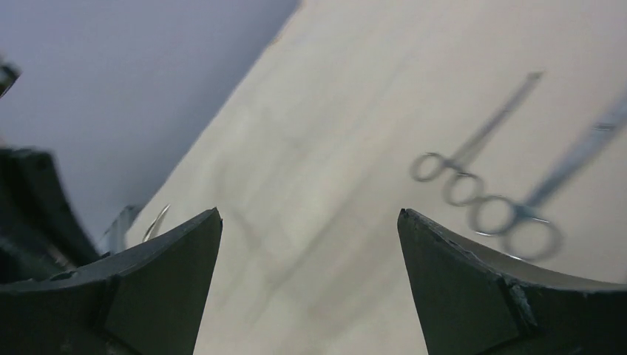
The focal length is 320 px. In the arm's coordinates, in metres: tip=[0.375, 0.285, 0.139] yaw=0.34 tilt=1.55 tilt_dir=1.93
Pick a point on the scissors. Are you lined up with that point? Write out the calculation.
Scissors: at (455, 163)
Spot straight below the gripper: (412, 288)
Offset right in the picture ≈ 0.056 m
Offset up in the picture ≈ 0.088 m
Picture right, in the arm's axes = (cos(yaw), sin(yaw)) = (cos(0.34), sin(0.34)) = (0.943, 0.333)
Picture up, in the arm's axes = (-sin(yaw), cos(yaw)) = (-0.333, 0.943)
Move = offset right * picture right + offset up * picture up = 0.056 * (0.943, 0.333) + 0.088 * (-0.333, 0.943) = (0.024, 0.102) m
New position = tip + move = (0.375, 0.285) + (0.024, 0.102) = (0.399, 0.387) m
Distance to move = sqrt(0.024^2 + 0.102^2) = 0.105 m
Lined up (within 0.02 m)? 0.105 >= 0.02, so no
